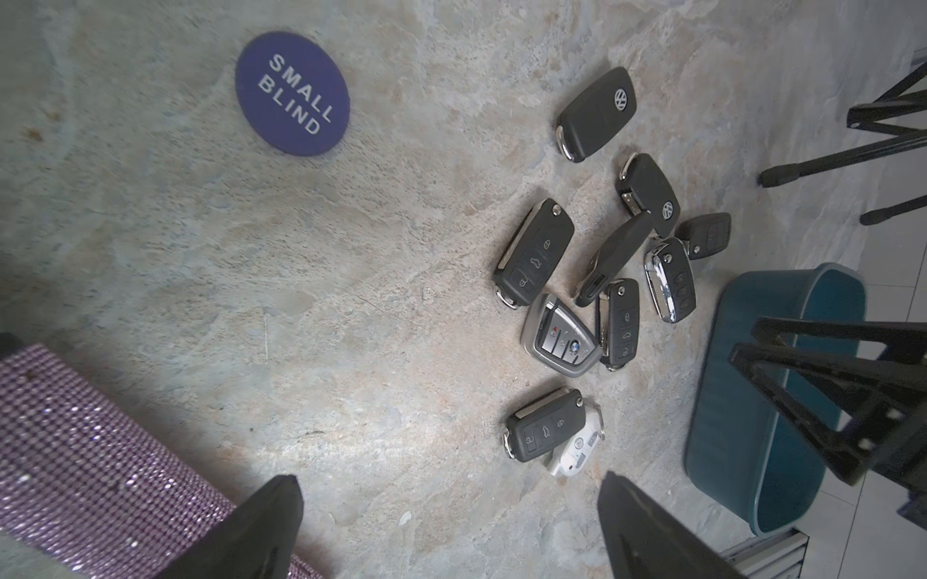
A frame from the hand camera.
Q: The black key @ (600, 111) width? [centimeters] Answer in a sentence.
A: The width across the black key @ (600, 111) works out to 3.5 centimeters.
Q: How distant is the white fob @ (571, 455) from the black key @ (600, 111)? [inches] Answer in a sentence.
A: The black key @ (600, 111) and the white fob @ (571, 455) are 9.0 inches apart.
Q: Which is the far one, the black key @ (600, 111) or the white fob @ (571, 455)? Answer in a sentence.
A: Measured from the camera, the farther of the black key @ (600, 111) and the white fob @ (571, 455) is the white fob.
